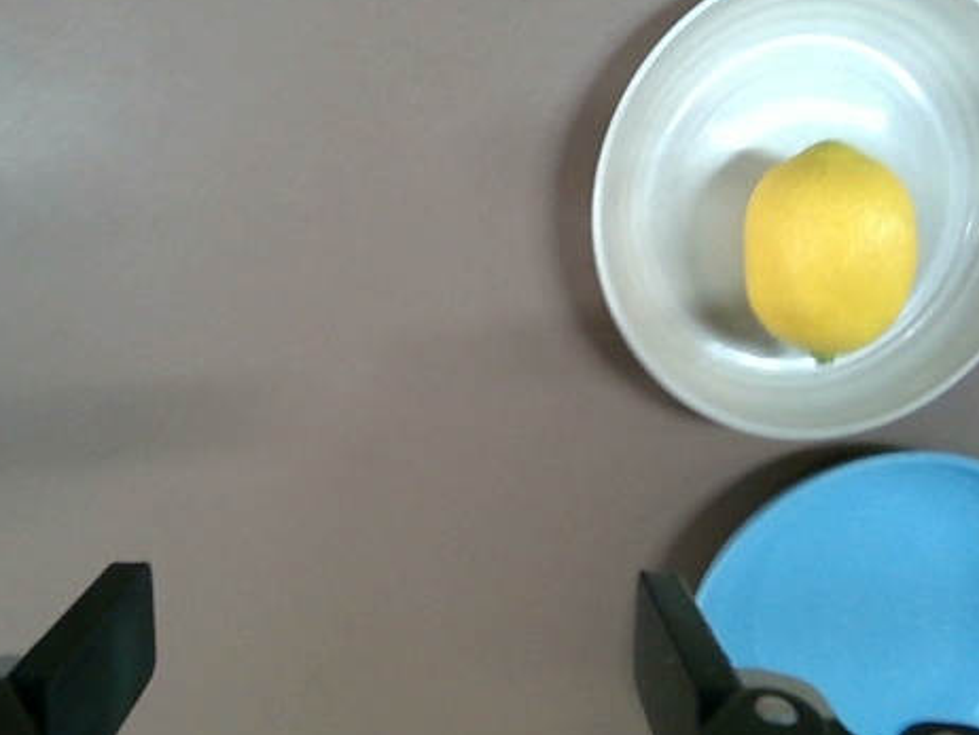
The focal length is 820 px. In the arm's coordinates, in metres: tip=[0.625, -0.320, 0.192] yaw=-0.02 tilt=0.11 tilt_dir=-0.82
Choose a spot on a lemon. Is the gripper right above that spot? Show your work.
Lemon: pixel (829, 238)
Going straight down, the gripper lands at: (388, 365)
Offset right in the image: about 0.163 m
Offset up in the image: about 0.058 m
Image right, in the arm's axes = (cos(yaw), sin(yaw)) = (cos(-0.02), sin(-0.02)) = (1.000, -0.020)
Image up, in the arm's axes = (-sin(yaw), cos(yaw)) = (0.020, 1.000)
Move = offset right * image right + offset up * image up = 0.163 * (1.000, -0.020) + 0.058 * (0.020, 1.000) = (0.164, 0.055) m
Target = tip + move = (0.625, -0.320) + (0.164, 0.055) = (0.789, -0.265) m
Distance to move = sqrt(0.164^2 + 0.055^2) = 0.173 m
Lined up (within 0.02 m)? 0.173 >= 0.02, so no
